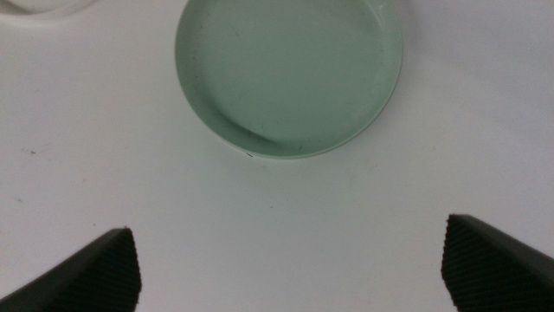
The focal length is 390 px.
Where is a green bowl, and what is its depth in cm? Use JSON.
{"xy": [290, 74], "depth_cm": 32.7}
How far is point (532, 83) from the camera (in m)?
0.32
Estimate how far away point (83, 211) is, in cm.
31.7
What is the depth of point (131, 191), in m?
0.32
